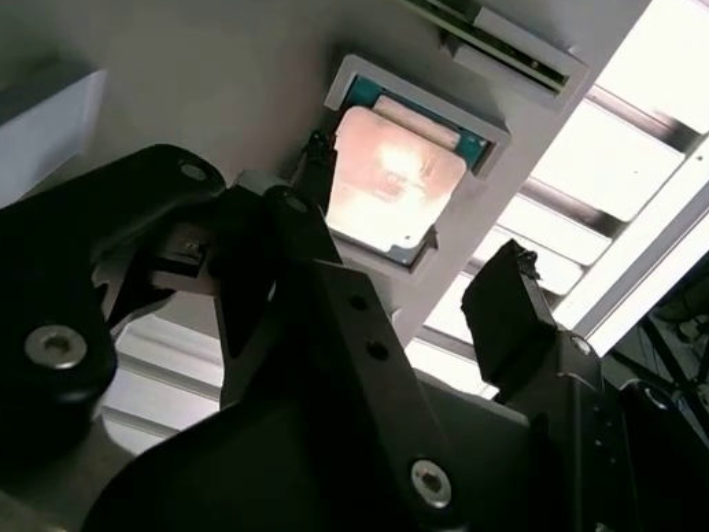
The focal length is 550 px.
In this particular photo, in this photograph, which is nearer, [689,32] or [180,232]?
[180,232]

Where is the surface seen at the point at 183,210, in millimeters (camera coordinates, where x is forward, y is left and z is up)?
(99, 31, 10)

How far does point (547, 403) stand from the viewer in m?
0.095

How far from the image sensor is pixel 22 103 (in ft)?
0.474

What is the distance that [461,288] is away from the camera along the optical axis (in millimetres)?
224

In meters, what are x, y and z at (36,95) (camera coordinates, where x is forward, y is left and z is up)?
(0.150, 0.087, 0.047)

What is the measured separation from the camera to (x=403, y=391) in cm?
7.5

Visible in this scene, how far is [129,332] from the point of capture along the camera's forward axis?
24.7 cm

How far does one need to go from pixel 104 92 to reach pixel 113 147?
1.9 centimetres

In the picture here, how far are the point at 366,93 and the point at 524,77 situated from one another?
0.046 metres

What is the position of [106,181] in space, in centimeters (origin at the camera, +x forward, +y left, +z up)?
(9.4, 4.2, 1.4)

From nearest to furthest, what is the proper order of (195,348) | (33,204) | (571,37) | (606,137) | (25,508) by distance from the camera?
(25,508)
(33,204)
(571,37)
(606,137)
(195,348)

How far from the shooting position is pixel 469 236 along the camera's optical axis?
0.202 metres

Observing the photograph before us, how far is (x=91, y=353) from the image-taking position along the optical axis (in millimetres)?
66

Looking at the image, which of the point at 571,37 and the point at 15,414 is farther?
the point at 571,37

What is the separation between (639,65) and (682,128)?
0.098 ft

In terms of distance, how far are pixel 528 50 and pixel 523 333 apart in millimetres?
76

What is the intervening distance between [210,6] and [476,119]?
0.285 ft

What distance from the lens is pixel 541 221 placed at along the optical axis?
205 mm

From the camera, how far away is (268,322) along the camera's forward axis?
0.096 m

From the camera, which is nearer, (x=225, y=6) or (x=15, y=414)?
(x=15, y=414)

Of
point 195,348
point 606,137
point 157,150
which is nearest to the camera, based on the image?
point 157,150

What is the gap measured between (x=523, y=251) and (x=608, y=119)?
0.071 m
